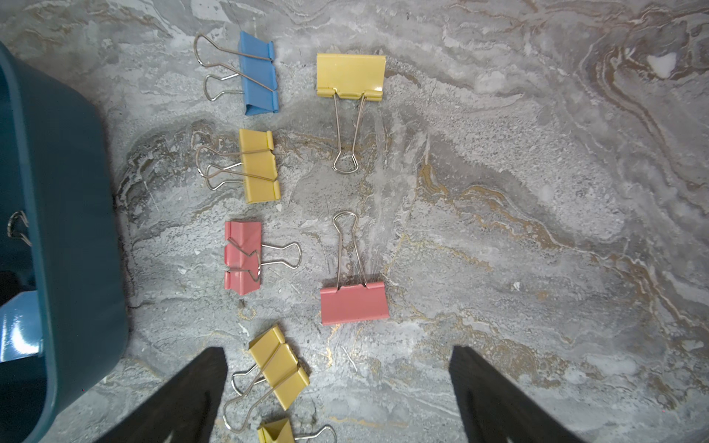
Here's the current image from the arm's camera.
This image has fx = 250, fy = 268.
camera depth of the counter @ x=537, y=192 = 0.198 m
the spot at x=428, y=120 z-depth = 0.200 m
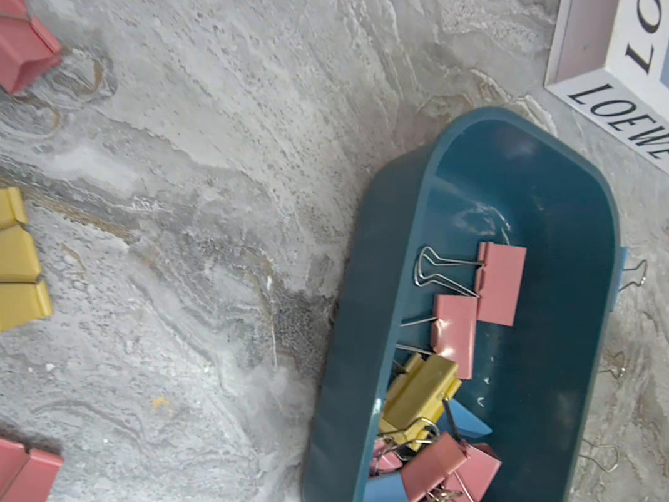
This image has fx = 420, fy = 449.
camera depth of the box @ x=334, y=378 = 0.221 m
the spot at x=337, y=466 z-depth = 0.194 m
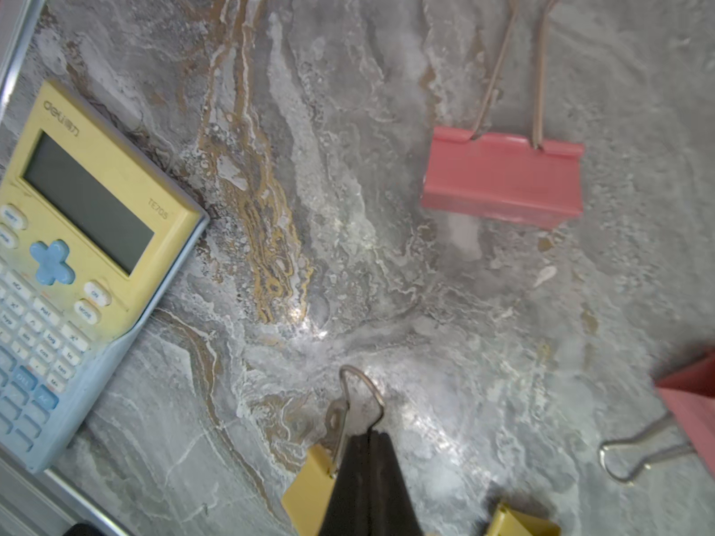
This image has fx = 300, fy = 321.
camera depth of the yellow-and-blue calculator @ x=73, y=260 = 0.131 m
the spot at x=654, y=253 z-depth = 0.106 m
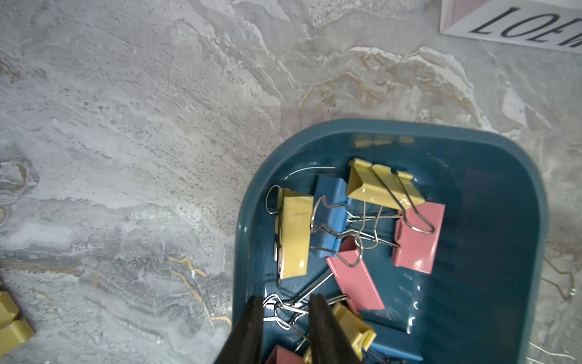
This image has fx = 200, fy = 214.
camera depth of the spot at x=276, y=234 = 0.135 m
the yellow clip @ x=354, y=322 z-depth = 0.147 m
